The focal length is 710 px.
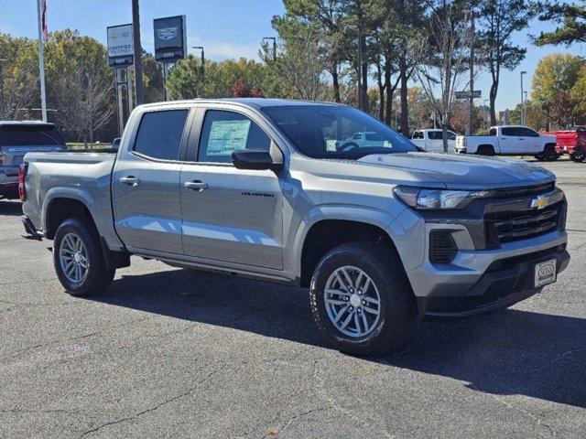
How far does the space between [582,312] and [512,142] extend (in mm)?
30558

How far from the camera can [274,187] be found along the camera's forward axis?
17.6 feet

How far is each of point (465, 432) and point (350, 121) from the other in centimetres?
315

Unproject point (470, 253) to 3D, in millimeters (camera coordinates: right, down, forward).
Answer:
(1120, 217, 4508)

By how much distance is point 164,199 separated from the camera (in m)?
6.16

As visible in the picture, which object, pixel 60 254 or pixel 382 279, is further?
pixel 60 254

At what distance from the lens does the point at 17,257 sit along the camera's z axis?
31.6 ft

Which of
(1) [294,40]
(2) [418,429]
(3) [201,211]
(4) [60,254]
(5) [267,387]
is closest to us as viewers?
(2) [418,429]

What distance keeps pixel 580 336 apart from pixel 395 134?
2297 millimetres

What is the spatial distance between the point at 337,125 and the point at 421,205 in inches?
66.0

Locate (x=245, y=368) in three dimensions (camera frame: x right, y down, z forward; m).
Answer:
(-0.32, 1.01, 4.84)

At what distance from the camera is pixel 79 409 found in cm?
417

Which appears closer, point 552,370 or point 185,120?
point 552,370

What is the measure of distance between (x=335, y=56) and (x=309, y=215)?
145 feet

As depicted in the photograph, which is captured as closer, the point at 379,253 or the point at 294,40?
the point at 379,253

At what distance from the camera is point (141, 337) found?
5.66m

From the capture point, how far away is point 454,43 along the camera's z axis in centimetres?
3559

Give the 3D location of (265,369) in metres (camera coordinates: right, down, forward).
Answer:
(-0.19, 1.01, 4.80)

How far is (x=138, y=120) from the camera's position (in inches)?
267

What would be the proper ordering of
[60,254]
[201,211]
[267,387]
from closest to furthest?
[267,387]
[201,211]
[60,254]

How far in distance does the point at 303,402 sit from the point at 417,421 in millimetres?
692

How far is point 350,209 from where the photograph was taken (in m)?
4.90

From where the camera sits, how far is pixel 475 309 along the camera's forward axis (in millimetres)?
4625
